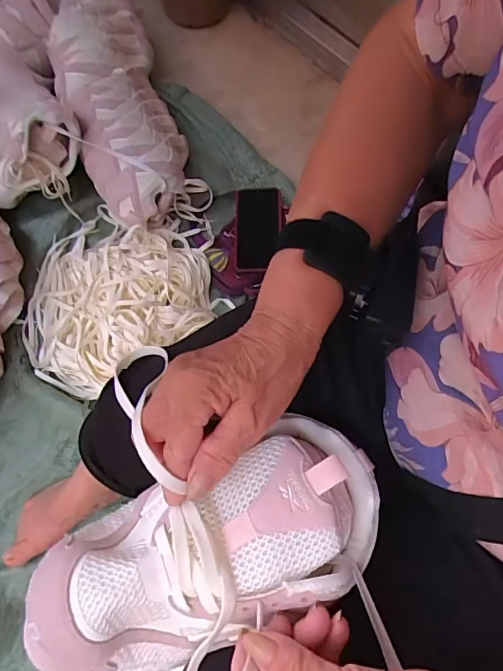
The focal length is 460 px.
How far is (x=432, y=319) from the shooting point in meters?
0.301

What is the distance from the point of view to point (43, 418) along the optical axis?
2.340 feet

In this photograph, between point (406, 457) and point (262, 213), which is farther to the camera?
point (262, 213)

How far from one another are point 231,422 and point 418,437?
13.6 centimetres

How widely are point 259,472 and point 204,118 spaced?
2.749 feet

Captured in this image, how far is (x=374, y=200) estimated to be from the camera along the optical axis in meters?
0.300

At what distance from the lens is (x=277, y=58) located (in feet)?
3.624

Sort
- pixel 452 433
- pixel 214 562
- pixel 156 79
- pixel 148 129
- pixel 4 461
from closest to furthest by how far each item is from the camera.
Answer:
pixel 214 562
pixel 452 433
pixel 4 461
pixel 148 129
pixel 156 79

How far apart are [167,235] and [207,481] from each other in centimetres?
65.2

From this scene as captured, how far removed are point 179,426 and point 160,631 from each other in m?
0.131

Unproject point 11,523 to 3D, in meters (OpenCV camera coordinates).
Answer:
(-0.359, 0.282, 0.693)

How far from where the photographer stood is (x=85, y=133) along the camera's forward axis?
80.7 centimetres

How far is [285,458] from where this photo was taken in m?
0.274

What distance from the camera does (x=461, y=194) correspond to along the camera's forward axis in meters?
0.235

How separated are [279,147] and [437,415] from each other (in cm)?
77.6

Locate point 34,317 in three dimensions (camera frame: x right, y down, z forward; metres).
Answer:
(-0.366, -0.030, 0.783)

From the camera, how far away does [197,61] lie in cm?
103.8

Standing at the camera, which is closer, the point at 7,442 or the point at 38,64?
the point at 7,442

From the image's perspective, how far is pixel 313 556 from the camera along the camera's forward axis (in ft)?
0.834

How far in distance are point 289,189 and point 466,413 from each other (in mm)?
679

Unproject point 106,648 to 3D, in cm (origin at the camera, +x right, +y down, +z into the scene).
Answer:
(-8.2, 17.7, 25.9)

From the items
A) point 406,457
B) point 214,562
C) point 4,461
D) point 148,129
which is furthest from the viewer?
point 148,129

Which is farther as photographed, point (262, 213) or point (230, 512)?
point (262, 213)
